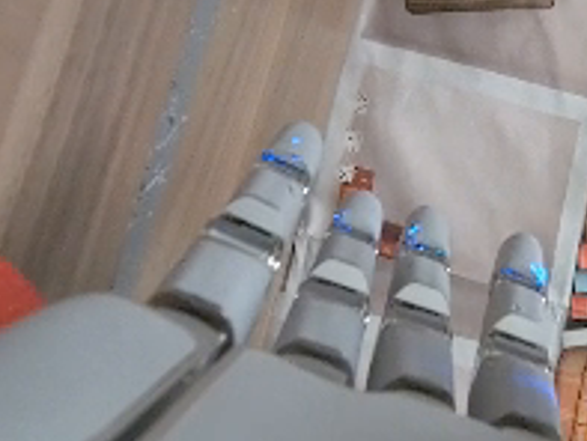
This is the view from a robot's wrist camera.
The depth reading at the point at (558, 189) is 0.487 m.
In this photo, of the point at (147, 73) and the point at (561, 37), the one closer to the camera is the point at (147, 73).
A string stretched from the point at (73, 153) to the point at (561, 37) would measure 0.409 m.
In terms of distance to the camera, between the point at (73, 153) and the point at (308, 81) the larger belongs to the point at (308, 81).
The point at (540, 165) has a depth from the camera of 0.491 m.
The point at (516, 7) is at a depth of 0.502 m.
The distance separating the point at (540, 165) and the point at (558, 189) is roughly 0.022 m.
